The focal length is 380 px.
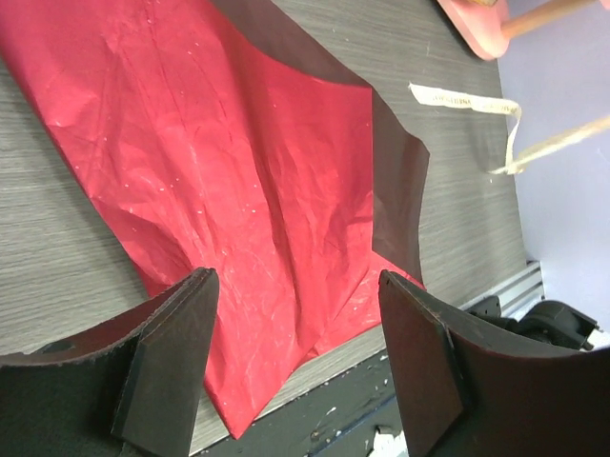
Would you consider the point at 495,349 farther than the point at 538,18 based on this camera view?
No

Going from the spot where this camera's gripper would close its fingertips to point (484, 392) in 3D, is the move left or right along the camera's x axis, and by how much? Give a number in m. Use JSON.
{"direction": "right", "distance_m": 0.035}

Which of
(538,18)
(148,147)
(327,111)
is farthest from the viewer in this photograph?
(538,18)

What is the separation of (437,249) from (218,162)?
0.356 meters

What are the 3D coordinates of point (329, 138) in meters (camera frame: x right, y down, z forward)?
(0.024, -0.093, 0.377)

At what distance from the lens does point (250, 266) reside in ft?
0.997

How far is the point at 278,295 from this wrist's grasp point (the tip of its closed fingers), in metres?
0.175

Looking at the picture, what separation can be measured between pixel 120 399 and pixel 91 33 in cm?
25.2

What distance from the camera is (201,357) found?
0.413 ft

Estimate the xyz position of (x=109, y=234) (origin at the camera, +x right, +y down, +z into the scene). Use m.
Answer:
(-0.142, 0.003, 0.268)

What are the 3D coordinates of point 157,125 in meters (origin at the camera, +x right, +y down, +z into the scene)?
(-0.104, -0.074, 0.261)

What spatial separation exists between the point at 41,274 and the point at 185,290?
0.604 ft

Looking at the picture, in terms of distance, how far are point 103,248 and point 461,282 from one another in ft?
1.600

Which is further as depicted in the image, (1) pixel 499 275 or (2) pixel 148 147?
(1) pixel 499 275

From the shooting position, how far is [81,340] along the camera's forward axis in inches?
3.05

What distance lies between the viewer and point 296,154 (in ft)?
1.163

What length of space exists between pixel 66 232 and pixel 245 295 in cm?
13.4

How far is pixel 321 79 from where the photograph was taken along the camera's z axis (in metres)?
0.405

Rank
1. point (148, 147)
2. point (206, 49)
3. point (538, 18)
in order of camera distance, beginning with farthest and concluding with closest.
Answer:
point (538, 18) → point (206, 49) → point (148, 147)

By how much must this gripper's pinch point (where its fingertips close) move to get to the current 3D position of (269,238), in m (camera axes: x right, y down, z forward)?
(-0.027, -0.012, 0.166)

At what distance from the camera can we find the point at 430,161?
53.1 cm

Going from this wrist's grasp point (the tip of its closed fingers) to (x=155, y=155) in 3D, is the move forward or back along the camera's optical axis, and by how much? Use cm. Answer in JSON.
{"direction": "forward", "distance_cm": 11.0}

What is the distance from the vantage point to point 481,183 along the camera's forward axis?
24.64 inches

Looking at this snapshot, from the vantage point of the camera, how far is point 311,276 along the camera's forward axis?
0.346 metres

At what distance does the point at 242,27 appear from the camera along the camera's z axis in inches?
13.72

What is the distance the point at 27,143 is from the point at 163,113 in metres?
0.088

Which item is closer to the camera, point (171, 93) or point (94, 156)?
point (94, 156)
